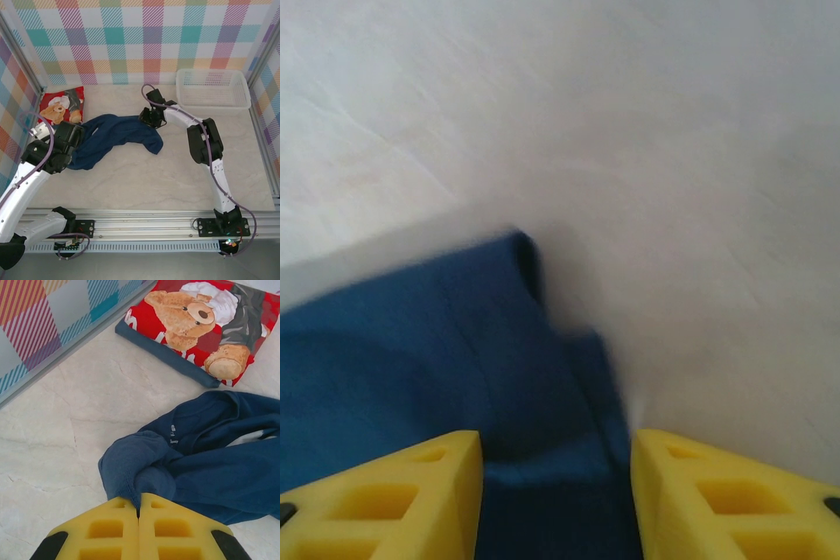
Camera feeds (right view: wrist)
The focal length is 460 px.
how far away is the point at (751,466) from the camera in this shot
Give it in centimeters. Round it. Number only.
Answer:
7
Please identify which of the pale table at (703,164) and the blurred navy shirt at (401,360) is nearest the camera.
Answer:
pale table
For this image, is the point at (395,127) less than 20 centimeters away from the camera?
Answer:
Yes
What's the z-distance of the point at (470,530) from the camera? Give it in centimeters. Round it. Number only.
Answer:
8
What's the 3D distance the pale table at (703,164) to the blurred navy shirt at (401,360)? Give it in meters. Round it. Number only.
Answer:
0.08
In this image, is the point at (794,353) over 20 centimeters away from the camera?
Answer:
No
